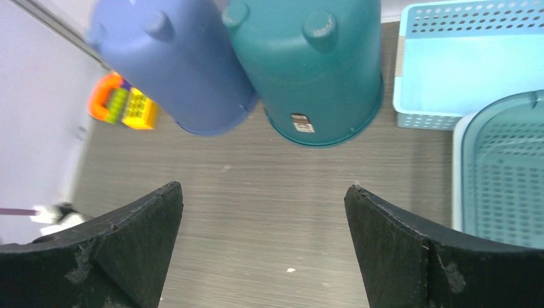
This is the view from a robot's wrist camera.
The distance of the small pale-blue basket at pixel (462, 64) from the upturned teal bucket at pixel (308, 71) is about 35.4 cm.
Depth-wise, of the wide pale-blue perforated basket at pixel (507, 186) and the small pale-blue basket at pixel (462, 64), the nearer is the wide pale-blue perforated basket.
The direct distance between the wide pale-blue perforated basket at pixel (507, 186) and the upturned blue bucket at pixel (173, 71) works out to 55.3 cm.
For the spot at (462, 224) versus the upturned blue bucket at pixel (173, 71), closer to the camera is the spot at (462, 224).
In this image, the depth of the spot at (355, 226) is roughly 13.2 cm.
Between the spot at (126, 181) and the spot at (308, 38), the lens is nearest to the spot at (308, 38).
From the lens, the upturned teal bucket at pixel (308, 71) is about 34.3 cm away.
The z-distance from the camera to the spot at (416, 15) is 49.4 cm.
